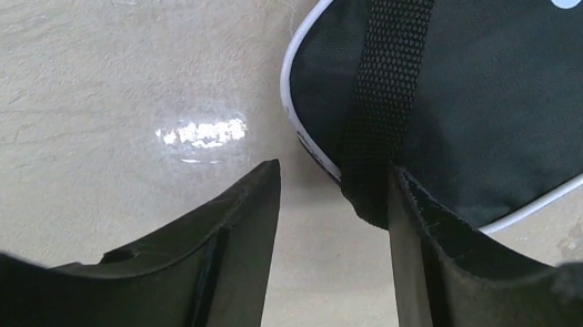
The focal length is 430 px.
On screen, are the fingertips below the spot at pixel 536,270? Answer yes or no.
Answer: No.
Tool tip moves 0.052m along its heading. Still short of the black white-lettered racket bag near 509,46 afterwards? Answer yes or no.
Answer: No.
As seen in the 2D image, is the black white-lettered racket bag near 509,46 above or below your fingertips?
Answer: Above.
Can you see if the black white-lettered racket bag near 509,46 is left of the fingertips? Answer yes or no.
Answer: No.
